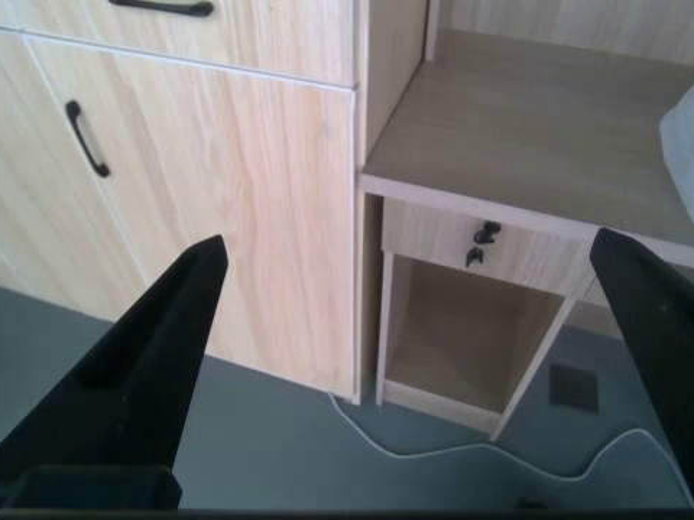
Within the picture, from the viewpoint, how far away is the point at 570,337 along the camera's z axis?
43.95 inches

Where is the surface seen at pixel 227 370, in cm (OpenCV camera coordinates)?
(-27.6, 25.9, 109.7)

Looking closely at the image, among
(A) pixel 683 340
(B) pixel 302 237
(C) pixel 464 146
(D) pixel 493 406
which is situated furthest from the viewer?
(D) pixel 493 406

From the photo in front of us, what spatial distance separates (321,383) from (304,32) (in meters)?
0.699

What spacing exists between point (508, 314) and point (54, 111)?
923 mm

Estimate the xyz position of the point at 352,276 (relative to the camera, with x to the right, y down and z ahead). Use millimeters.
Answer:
(8, 26, 701)

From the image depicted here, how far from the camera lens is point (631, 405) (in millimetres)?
1015

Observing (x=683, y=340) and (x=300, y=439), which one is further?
(x=300, y=439)

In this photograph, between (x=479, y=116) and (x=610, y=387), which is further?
(x=610, y=387)

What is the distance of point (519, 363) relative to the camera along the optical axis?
0.854m

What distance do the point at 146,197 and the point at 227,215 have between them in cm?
13.5

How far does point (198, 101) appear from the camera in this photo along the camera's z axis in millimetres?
562

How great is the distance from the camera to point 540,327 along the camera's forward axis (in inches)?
29.77

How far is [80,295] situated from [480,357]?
0.882 m

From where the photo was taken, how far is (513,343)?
991mm

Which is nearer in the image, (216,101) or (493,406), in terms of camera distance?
(216,101)

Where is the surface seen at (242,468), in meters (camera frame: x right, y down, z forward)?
(-0.214, 0.429, 0.960)

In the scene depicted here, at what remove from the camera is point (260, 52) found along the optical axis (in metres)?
0.494

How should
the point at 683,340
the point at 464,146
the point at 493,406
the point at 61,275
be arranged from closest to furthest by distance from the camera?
the point at 683,340 → the point at 464,146 → the point at 493,406 → the point at 61,275

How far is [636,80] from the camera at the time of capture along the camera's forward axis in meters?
0.702

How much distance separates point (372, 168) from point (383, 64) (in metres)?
0.118

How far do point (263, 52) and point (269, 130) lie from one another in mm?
92

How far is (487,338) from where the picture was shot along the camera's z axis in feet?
3.349
